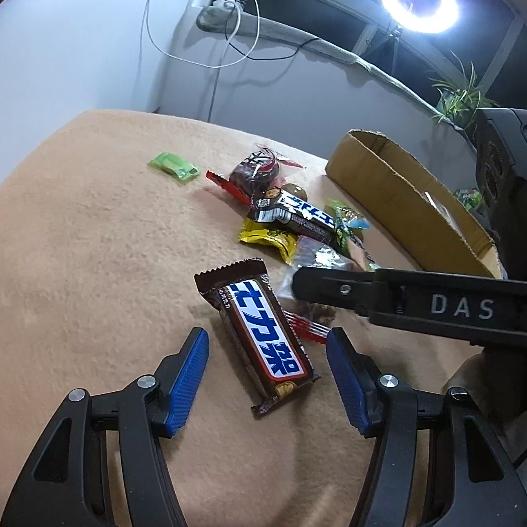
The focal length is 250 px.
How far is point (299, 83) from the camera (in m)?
0.535
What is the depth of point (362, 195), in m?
0.265
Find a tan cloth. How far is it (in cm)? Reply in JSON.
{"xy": [69, 278], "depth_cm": 10.9}
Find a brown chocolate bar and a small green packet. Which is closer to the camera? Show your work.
Brown chocolate bar: pixel (275, 360), depth: about 10.7 cm
Small green packet: pixel (169, 162), depth: about 19.4 cm
Comparison: 10.7 < 19.4
Closer: brown chocolate bar
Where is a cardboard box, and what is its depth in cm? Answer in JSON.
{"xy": [382, 177], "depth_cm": 23.3}
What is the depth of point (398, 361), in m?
0.158
